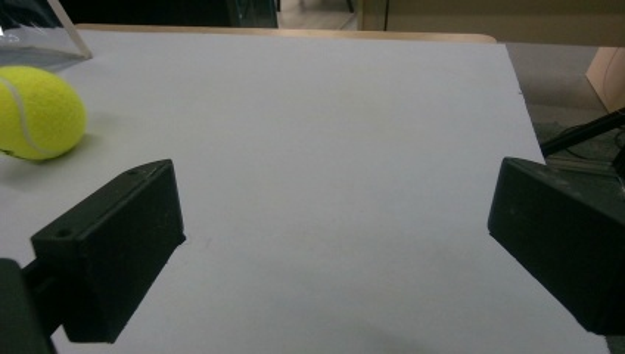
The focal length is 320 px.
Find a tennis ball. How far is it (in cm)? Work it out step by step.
Position in the image: (42, 108)
Edge pixels: (43, 71), (43, 158)
Span in the image = 158 − 71 = 87 px
Physical span ≈ 6.1 cm
Depth = focal length × physical span / span in the image = 320 × 6.1 / 87 = 22.4 cm
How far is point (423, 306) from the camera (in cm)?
13.7
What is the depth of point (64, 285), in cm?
5.7
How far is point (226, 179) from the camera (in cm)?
21.2
